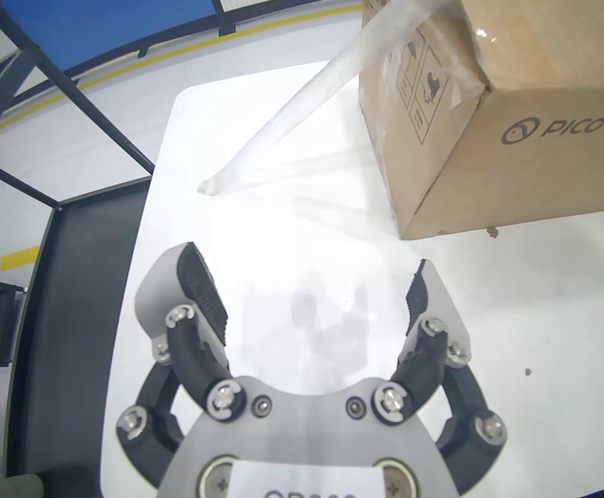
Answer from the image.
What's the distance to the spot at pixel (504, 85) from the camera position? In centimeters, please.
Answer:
The camera is 9.3 cm from the spot at pixel (504, 85).
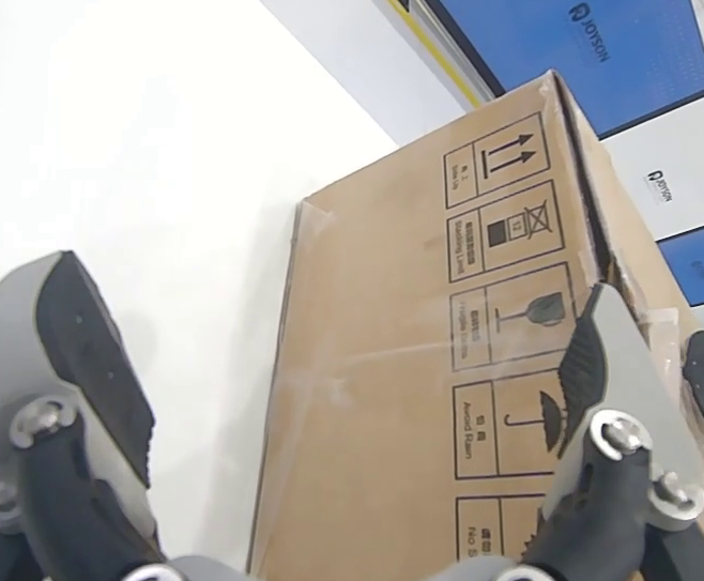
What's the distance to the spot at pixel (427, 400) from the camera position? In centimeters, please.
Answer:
The camera is 20.0 cm from the spot at pixel (427, 400).
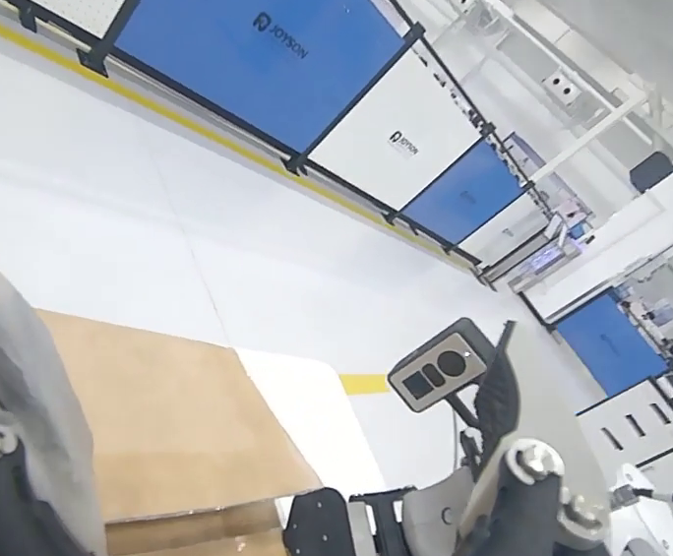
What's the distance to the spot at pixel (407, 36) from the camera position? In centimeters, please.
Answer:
The camera is 299.9 cm from the spot at pixel (407, 36).
